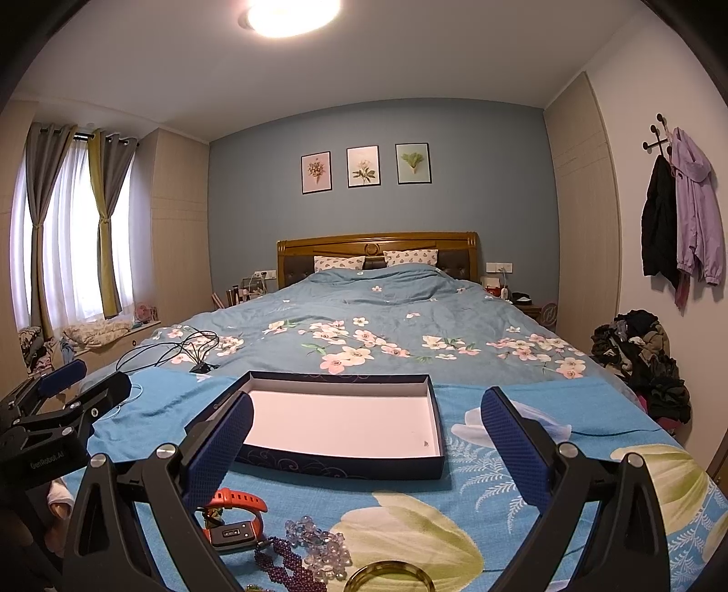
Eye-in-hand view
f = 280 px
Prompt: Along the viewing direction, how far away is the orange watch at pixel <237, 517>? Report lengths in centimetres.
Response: ~18.7 centimetres

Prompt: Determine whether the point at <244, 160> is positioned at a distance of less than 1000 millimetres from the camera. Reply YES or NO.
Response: NO

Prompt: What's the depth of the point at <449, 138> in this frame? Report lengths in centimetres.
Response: ~208.2 centimetres

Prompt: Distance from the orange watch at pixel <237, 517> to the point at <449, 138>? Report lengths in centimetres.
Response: ~274.7 centimetres

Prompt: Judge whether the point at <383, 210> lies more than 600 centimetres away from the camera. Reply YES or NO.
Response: NO

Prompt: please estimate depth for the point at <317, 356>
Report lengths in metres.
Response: ~0.700 metres

